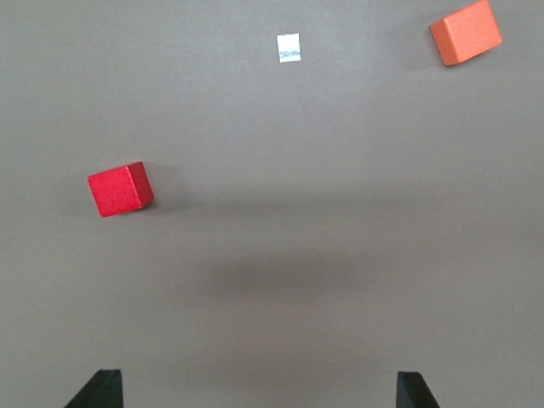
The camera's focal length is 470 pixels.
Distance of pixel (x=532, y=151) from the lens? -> 546 mm
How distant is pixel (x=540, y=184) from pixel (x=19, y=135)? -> 629 mm
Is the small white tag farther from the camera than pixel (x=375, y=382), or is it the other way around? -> pixel (x=375, y=382)
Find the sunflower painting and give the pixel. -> no sunflower painting visible
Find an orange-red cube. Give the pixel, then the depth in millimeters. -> (x=466, y=31), 470 mm
